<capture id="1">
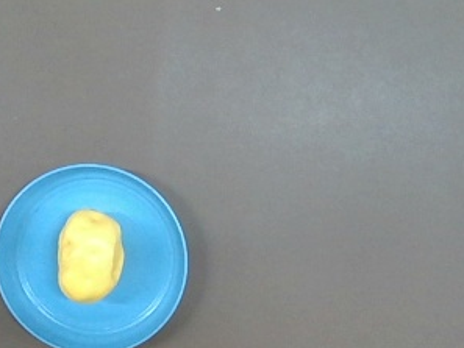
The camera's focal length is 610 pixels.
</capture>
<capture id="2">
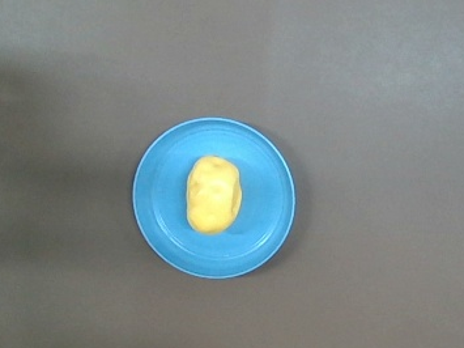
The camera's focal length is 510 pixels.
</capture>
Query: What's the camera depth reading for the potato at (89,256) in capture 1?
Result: about 579 mm
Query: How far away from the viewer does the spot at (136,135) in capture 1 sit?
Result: about 630 mm
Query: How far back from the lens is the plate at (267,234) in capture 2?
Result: about 637 mm
